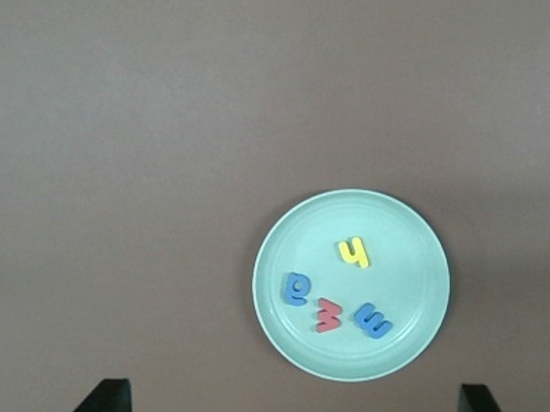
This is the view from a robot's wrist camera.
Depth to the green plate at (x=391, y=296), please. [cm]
Approx. 59 cm.
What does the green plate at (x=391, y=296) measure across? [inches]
Approx. 8 in.
